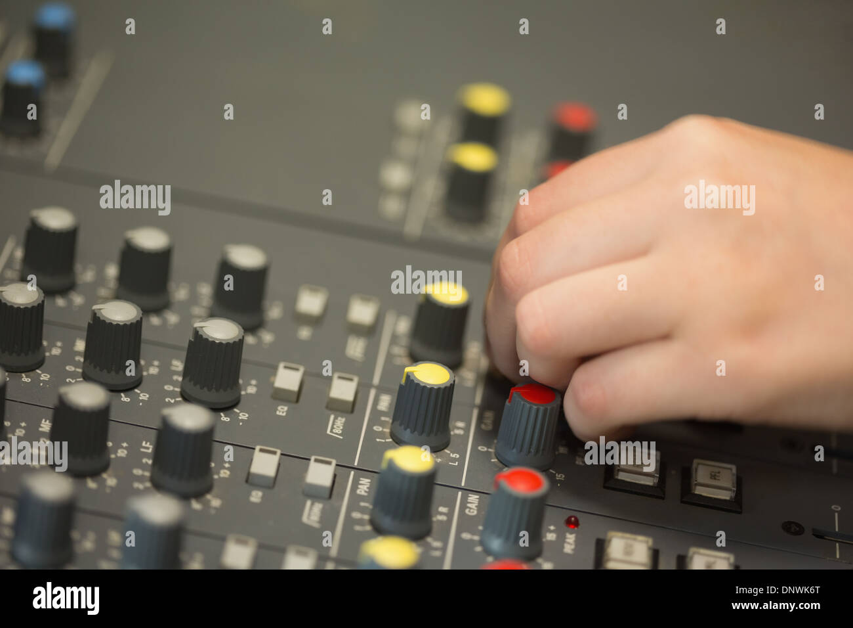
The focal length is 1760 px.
1. Compute the depth of pixel (615, 477) in camera coordinates. In cm, please.
35.2 cm
2. Estimate the distance from the camera to the ribbed knob grip near (43, 520). In cm, please.
30.4 cm
3. What's the distance to pixel (405, 523) from the camera position (cm)?
32.9 cm
4. Measure how far pixel (674, 280) and the ribbed knob grip near (43, 520) are from each other. In cm, please.
12.4 cm
5. Give me the direct distance from pixel (615, 477) to pixel (405, 523). In cm, please.
4.8 cm
6. Given pixel (674, 280) and pixel (304, 156), return the one closer to the camera.
Pixel (674, 280)
